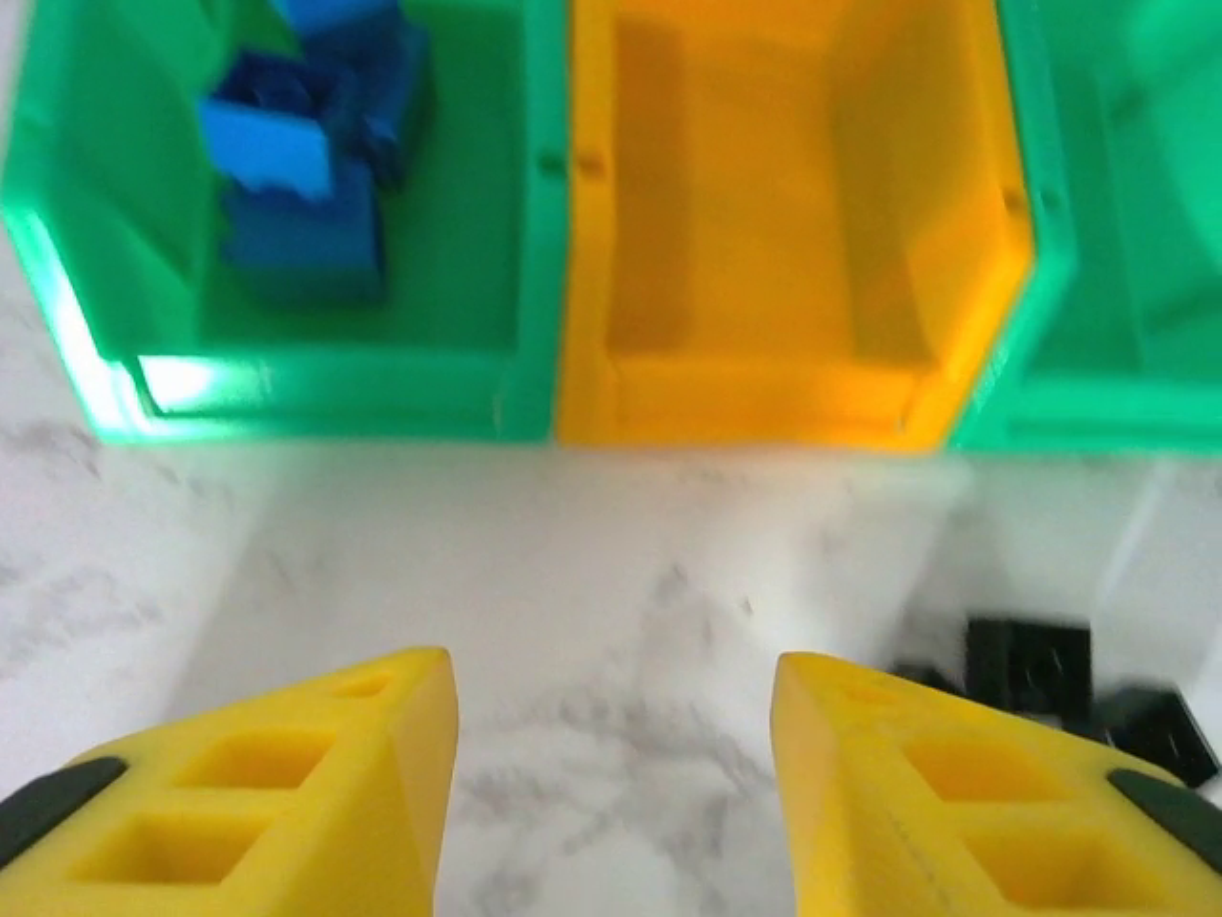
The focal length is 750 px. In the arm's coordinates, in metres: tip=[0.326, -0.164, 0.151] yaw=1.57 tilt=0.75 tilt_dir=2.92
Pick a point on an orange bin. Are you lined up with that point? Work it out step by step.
Orange bin: at (802, 230)
Going straight down, the gripper lands at: (527, 647)
Error right in the picture ≈ 0.094 m
Error up in the picture ≈ 0.147 m
Picture right, in the arm's axes = (cos(yaw), sin(yaw)) = (cos(1.57), sin(1.57)) = (0.001, 1.000)
Picture up, in the arm's axes = (-sin(yaw), cos(yaw)) = (-1.000, 0.001)
Move = error right · picture right + error up · picture up = 0.094 · (0.001, 1.000) + 0.147 · (-1.000, 0.001) = (-0.147, 0.094) m
Goal = tip + move = (0.326, -0.164) + (-0.147, 0.094) = (0.179, -0.070) m
Length of the move = √((-0.147)² + 0.094²) = 0.174 m
Lined up (within 0.02 m)? 0.174 ≥ 0.02, so no
